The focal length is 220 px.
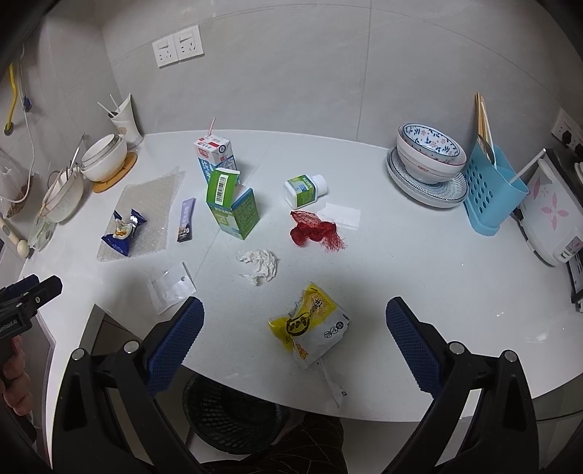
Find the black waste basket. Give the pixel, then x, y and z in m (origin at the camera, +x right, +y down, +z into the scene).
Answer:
(230, 416), at (-0.235, 0.625, 0.581)

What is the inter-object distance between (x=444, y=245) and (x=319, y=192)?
9.58 inches

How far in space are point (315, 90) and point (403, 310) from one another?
0.491 metres

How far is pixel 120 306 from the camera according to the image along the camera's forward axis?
286 mm

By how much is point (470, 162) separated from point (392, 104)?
0.699 feet

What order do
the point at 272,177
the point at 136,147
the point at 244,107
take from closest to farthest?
the point at 272,177 < the point at 244,107 < the point at 136,147

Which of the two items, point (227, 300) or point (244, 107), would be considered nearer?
point (227, 300)

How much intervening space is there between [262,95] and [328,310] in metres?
0.490

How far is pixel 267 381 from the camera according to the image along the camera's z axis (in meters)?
0.235

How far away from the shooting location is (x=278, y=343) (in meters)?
0.264

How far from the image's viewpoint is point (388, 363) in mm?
240

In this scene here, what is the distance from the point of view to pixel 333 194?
0.405 meters

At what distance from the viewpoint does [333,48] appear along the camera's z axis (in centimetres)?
33.1

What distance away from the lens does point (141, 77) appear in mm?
432

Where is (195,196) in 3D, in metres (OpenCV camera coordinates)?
(-0.205, -0.084, 0.418)

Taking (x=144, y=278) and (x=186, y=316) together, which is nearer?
(x=186, y=316)

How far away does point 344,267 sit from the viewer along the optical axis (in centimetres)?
32.3

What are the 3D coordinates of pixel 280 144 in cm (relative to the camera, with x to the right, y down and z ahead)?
(-4.1, -22.3, 50.7)
